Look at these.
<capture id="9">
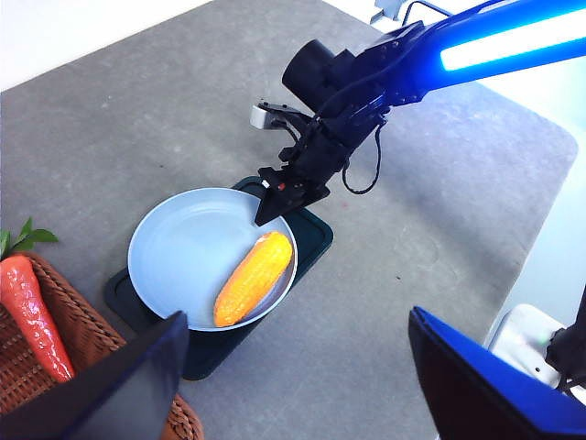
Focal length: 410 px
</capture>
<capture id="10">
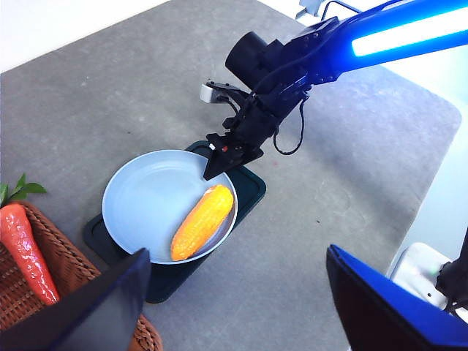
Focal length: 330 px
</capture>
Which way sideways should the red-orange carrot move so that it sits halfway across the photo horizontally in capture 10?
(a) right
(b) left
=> (a)
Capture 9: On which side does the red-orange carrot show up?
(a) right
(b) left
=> (b)
